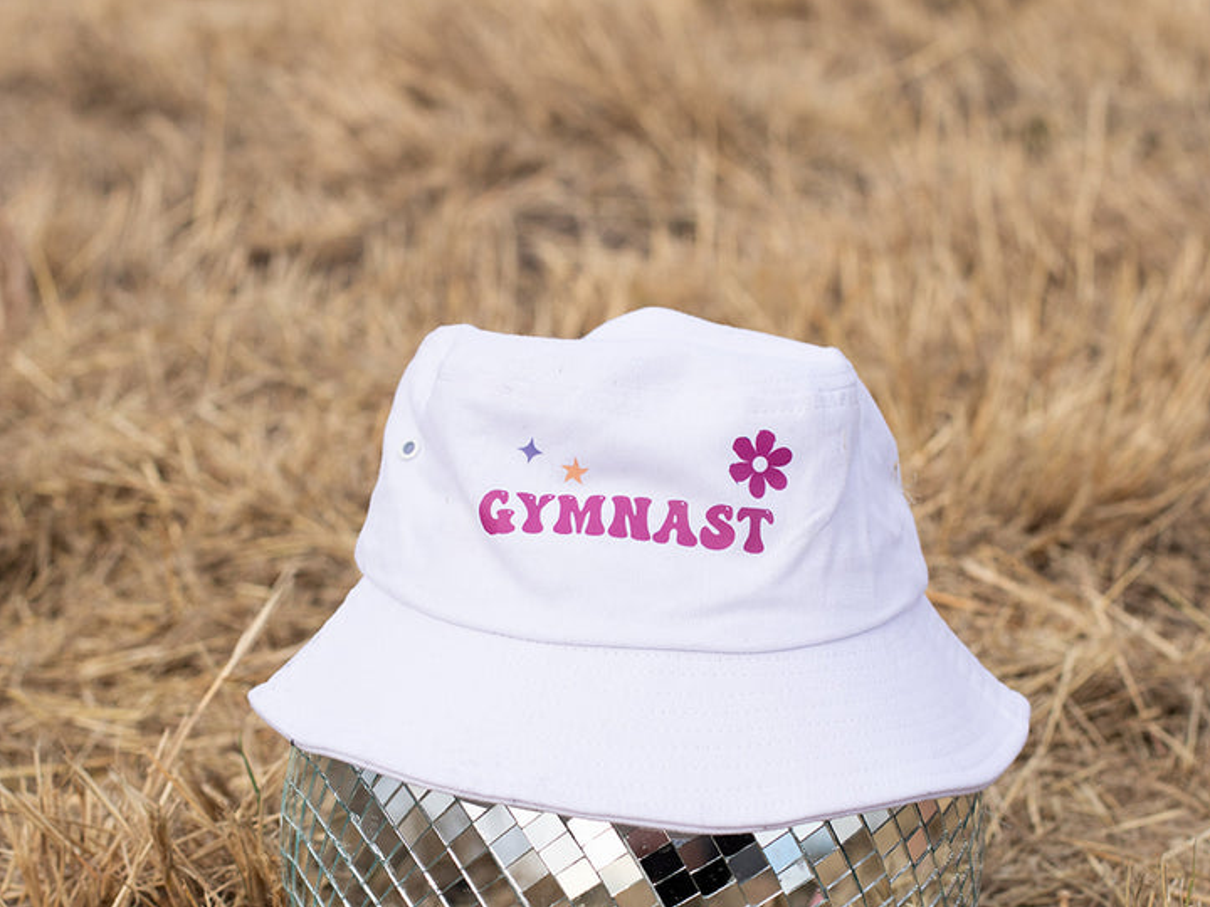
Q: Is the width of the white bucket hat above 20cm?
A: yep
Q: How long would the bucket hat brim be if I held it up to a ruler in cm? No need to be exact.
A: Looks like 26cm.
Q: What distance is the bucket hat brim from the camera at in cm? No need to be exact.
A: The bucket hat brim sits about 77cm away.
